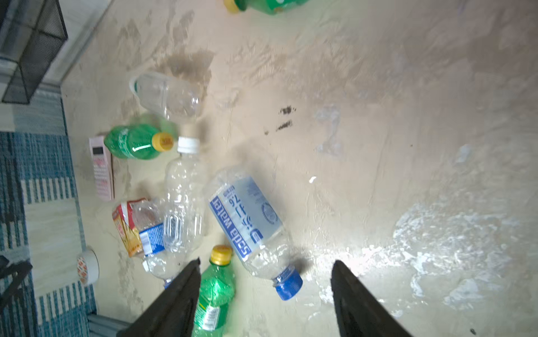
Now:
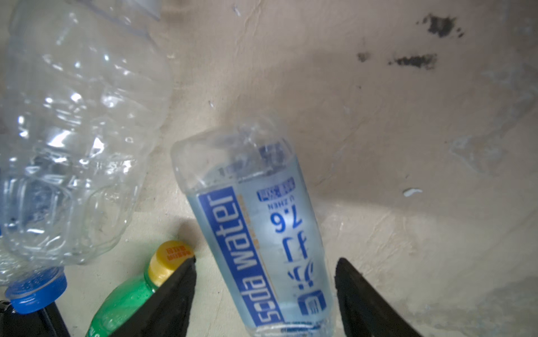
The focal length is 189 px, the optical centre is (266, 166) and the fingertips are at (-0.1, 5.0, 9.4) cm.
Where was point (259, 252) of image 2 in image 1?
[230, 217]
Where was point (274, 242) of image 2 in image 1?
[233, 210]
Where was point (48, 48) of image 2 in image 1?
[172, 173]
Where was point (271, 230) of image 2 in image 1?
[230, 206]
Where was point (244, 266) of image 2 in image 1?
[228, 225]
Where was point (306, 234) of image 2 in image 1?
[243, 204]
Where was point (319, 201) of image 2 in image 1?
[274, 199]
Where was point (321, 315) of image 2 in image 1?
[261, 241]
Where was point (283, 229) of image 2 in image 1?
[234, 204]
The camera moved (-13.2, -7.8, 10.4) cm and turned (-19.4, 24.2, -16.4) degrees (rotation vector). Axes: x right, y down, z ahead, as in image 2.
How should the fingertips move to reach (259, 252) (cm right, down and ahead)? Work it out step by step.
Same point in image 1: (230, 217)
Lens distortion: small
With the camera's turn undone = (230, 217) rotated by (19.4, -24.2, 16.4) degrees = (130, 128)
Shift in x = 130 - 259 = -129 px
Pixels from centre = 130 - 266 = -136 px
Depth = (focal length * move right - pixels from centre * move ahead) / shift = (189 * (-13.2) - (-136) * 10.4) / (-129) = (-2494.8 - (-1414.4)) / (-129) = -1080.4 / (-129) = 8.4 cm
Right of the camera ≈ -0.3 cm
Down from the camera ≈ 3.6 cm
Offset = (right, down, depth) - fingertips = (-0.3, 3.6, 8.4) - (-0.1, 5.0, 9.4) = (-0.2, -1.4, -1.0) cm
Between the fingers? no
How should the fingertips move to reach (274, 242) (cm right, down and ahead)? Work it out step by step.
Same point in image 1: (233, 210)
Lens distortion: small
With the camera's turn undone = (233, 210) rotated by (19.4, -24.2, 16.4) degrees = (135, 121)
Shift in x = 135 - 274 = -139 px
Pixels from centre = 135 - 266 = -131 px
Depth = (focal length * move right - pixels from centre * move ahead) / shift = (189 * (-13.2) - (-131) * 10.4) / (-139) = (-2494.8 - (-1362.4)) / (-139) = -1132.4 / (-139) = 8.1 cm
Right of the camera ≈ 0.4 cm
Down from the camera ≈ 3.0 cm
Offset = (right, down, depth) - fingertips = (0.4, 3.0, 8.1) - (-0.1, 5.0, 9.4) = (0.5, -2.0, -1.3) cm
Between the fingers? no
